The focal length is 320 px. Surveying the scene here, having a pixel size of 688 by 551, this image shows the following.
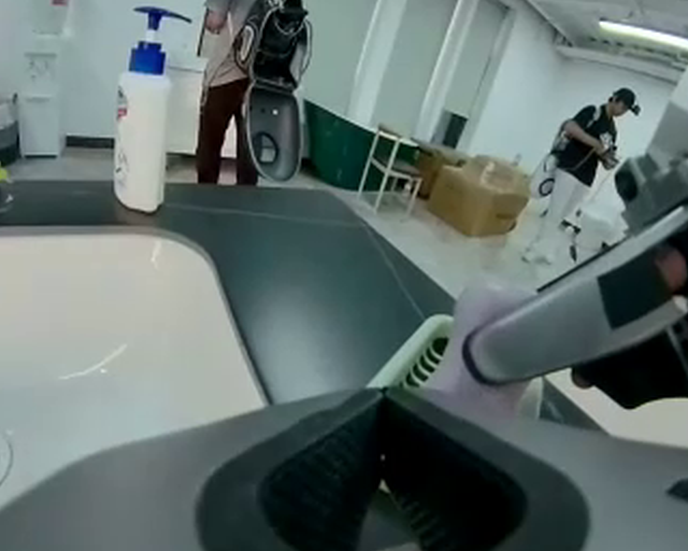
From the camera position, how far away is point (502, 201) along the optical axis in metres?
2.497

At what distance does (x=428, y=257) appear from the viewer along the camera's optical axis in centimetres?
205.7

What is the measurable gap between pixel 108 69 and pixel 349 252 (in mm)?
2657

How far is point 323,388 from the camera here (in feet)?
0.555

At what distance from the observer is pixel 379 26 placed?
98.28 inches

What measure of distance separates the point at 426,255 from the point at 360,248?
1.856m

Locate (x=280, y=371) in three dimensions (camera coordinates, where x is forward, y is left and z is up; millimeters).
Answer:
(172, 34, -51)

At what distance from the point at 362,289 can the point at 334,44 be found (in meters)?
3.104

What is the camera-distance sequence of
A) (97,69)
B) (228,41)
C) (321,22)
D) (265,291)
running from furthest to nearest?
(321,22)
(97,69)
(228,41)
(265,291)

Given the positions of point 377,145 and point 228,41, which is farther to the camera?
point 377,145

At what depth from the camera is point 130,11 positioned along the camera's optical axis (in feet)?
5.302

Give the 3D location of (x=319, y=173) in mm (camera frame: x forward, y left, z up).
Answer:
(2717, 224, 881)

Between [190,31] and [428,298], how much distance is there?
2704mm

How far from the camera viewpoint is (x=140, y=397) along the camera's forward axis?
0.521 feet

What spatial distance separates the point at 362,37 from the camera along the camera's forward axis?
2.584 metres

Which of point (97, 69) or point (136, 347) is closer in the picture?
point (136, 347)

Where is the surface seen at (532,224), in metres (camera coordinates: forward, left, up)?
(3.391, -2.201, 0.555)

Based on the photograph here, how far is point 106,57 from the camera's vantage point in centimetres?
172.4

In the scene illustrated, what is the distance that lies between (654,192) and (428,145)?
3.326 m

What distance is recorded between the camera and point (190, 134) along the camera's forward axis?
1.946 metres

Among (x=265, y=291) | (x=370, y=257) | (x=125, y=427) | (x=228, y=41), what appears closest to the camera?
(x=125, y=427)

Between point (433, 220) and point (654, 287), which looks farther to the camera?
point (433, 220)

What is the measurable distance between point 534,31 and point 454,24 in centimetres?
132.2
